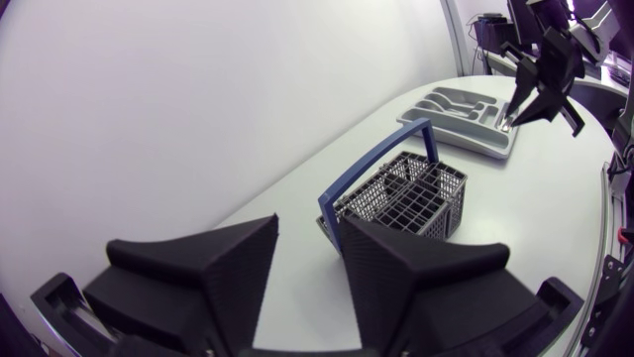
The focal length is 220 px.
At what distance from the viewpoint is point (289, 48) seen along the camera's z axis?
0.647 metres

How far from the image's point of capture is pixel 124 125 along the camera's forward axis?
1.493ft

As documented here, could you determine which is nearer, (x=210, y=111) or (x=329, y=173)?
(x=210, y=111)

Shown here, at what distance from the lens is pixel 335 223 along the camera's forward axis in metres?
0.276

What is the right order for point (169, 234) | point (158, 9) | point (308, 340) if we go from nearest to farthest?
point (308, 340)
point (158, 9)
point (169, 234)

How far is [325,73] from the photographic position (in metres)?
0.737

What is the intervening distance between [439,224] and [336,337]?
9.47 inches

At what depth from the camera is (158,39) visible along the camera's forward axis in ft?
1.451

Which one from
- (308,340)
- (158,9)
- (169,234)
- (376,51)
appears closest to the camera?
(308,340)

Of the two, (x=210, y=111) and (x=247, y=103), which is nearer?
(x=210, y=111)

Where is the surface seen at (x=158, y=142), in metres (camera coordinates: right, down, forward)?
(-0.415, -0.054, 0.522)

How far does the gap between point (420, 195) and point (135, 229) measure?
0.761 metres

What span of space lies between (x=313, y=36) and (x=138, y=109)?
59.1 centimetres

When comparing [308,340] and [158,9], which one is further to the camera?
[158,9]

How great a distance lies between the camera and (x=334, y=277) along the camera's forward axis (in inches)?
15.00

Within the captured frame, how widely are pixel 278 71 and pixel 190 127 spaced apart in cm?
31.3

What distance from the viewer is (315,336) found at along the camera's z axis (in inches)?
11.47

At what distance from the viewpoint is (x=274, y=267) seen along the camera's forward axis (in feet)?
1.482

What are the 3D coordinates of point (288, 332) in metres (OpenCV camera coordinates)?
(-0.033, 0.301, 0.311)

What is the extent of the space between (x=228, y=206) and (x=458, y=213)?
0.635m

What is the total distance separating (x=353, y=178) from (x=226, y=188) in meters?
0.515

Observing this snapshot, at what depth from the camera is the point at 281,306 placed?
14.29 inches

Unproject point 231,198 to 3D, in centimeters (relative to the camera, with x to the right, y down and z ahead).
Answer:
(-24.4, 11.9, 68.3)
